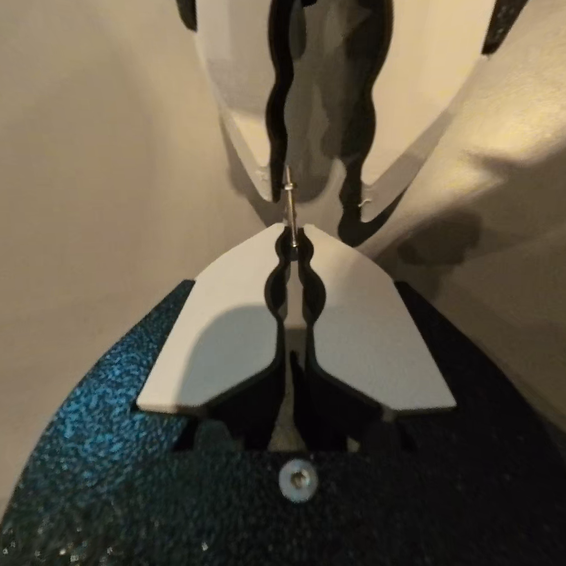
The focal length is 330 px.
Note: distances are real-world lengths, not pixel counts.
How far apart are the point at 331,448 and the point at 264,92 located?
140mm

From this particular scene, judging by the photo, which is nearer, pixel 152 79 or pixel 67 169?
pixel 152 79

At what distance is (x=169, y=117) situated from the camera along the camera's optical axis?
0.556 feet

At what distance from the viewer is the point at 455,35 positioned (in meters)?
0.07

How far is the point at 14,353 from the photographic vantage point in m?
0.21

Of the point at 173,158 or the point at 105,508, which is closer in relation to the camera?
the point at 105,508

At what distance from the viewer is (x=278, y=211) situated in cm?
15.1

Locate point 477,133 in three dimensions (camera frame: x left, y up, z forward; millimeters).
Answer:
(-77, 60, 122)

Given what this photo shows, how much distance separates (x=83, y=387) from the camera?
71 mm

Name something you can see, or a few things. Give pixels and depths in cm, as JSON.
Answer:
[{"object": "small nut", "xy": [288, 187], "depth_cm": 12.5}]

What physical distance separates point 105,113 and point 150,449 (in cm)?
19.2

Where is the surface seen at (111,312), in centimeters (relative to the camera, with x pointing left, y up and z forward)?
(9.3, -1.4, 18.5)

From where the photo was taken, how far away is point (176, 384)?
71 mm

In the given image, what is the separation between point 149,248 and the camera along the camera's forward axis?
0.18 metres

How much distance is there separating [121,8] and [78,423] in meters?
0.22

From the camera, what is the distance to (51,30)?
19.5cm

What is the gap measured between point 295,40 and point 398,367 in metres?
0.15

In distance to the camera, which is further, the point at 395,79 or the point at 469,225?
the point at 469,225
